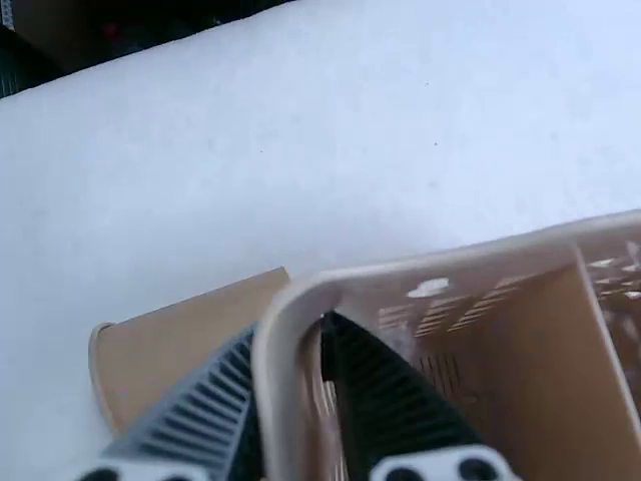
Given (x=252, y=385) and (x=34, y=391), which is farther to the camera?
(x=34, y=391)

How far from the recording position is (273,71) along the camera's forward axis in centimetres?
28.8

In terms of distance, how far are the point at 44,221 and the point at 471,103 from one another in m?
0.268

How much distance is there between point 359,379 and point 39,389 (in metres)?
0.234

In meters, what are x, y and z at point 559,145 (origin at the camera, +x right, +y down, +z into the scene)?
(0.135, -0.053, 0.255)

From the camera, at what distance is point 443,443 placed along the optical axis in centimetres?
8.2

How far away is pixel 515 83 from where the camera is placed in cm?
26.8

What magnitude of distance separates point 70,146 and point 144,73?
67 mm

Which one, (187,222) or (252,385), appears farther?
(187,222)

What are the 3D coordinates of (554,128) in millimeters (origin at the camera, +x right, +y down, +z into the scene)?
(134, -64, 258)

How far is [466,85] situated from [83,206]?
243 millimetres

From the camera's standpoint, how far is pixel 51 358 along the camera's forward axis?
0.850 feet

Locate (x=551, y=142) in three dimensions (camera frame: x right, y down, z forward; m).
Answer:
(0.131, -0.055, 0.256)

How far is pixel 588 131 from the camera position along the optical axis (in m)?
0.255

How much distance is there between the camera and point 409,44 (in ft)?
0.928

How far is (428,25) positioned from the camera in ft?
0.936

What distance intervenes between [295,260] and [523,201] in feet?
0.425

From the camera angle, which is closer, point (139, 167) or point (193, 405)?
point (193, 405)

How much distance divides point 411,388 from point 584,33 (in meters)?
0.273

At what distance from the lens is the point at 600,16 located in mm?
273

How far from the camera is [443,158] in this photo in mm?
261
